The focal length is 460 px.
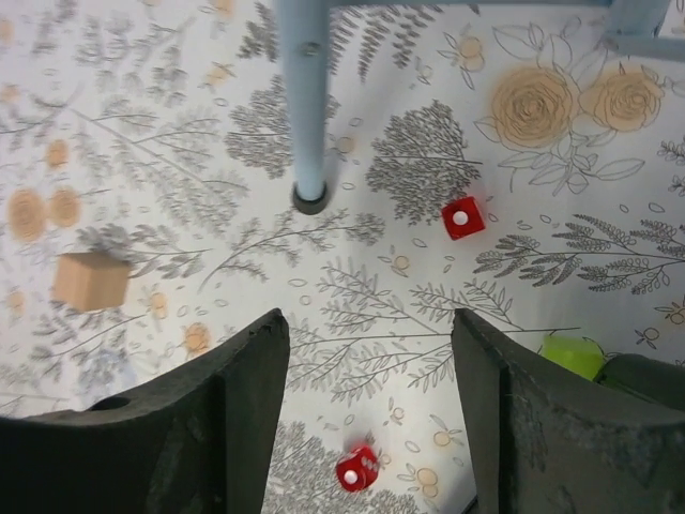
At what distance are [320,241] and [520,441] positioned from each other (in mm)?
198

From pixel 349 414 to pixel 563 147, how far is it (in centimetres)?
18.2

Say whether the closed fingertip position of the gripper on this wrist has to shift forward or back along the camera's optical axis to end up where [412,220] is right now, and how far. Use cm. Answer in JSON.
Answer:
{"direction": "forward", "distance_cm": 9.6}

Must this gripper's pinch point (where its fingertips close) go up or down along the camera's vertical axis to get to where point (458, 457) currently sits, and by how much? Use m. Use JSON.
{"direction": "down", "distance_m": 0.087}

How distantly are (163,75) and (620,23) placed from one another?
0.26m

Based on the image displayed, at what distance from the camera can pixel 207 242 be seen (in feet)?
0.98

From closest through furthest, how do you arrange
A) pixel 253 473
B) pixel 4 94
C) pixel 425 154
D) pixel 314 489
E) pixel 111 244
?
pixel 253 473 → pixel 425 154 → pixel 314 489 → pixel 111 244 → pixel 4 94

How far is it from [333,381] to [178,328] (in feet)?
0.37

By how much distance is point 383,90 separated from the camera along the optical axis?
0.25 m

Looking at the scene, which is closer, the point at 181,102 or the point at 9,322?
the point at 181,102

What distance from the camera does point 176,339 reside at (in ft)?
1.02

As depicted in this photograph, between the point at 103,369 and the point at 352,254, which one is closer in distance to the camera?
the point at 352,254

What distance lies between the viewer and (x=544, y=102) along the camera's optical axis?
217 mm

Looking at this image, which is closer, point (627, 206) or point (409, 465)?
point (627, 206)

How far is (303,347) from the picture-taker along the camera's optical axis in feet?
0.90

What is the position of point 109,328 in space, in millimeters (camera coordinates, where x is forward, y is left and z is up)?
(333, 163, -50)

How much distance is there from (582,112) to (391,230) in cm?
10.9

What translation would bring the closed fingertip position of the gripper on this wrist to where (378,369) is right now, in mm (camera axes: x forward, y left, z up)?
(107, -11, -43)

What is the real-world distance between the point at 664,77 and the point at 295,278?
0.686 feet

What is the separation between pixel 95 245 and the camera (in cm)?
33.4

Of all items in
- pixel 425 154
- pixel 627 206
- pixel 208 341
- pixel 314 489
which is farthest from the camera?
pixel 208 341

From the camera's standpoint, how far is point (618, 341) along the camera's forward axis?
20.8 centimetres

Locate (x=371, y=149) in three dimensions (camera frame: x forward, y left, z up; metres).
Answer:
(0.252, -0.016, 0.059)

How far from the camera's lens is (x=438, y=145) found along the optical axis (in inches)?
9.37

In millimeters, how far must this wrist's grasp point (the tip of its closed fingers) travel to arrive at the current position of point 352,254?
113

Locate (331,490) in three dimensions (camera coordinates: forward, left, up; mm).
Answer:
(271, 6, -138)

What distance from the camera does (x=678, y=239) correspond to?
7.77 inches
